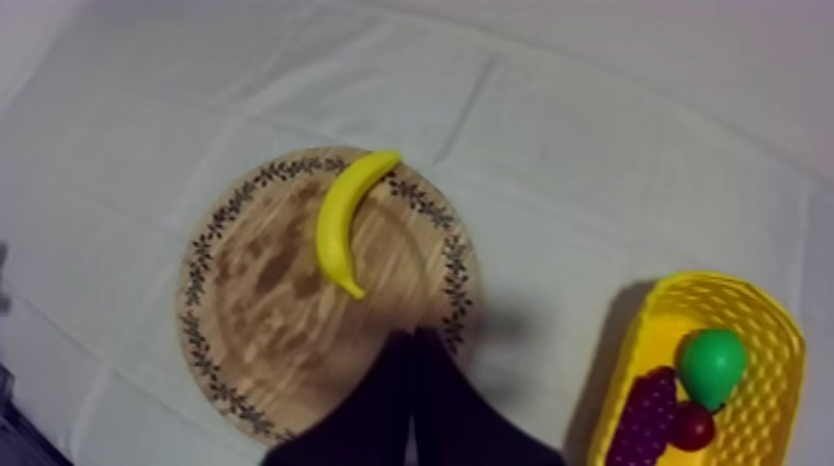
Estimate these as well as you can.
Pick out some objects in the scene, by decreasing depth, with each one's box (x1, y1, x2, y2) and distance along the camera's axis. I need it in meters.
round wooden plate: [176, 147, 478, 445], 0.442 m
yellow banana: [315, 151, 400, 300], 0.439 m
green toy fruit: [679, 330, 746, 411], 0.375 m
red toy fruit: [671, 402, 716, 451], 0.367 m
red toy fruit: [606, 367, 676, 466], 0.364 m
yellow basket: [588, 271, 805, 466], 0.352 m

